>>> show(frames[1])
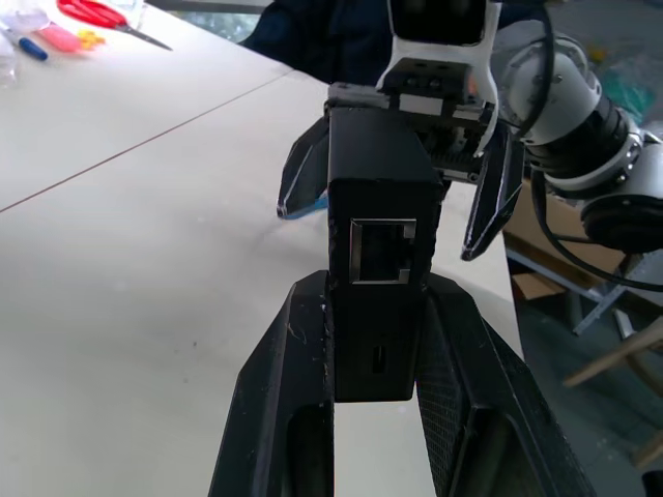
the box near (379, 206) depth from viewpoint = 0.077 m.
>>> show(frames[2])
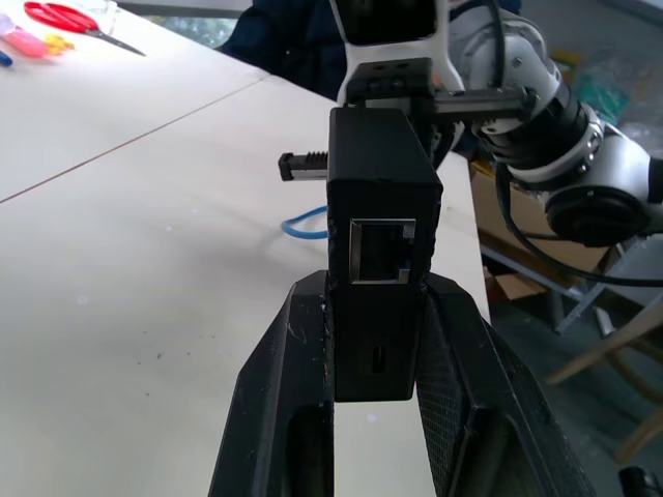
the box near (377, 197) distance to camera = 0.076 m.
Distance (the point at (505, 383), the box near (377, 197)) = 0.038 m.
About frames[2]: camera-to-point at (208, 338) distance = 0.244 m.
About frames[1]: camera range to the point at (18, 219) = 0.253 m.
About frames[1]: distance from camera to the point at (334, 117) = 0.106 m.
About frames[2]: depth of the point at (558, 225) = 0.294 m.
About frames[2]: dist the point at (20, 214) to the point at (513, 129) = 0.324 m.
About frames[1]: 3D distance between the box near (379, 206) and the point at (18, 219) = 0.269 m.
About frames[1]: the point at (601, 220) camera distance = 0.283 m.
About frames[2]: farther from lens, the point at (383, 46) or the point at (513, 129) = The point at (513, 129).
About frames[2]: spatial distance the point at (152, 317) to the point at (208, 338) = 0.035 m.
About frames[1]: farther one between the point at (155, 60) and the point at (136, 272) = The point at (155, 60).
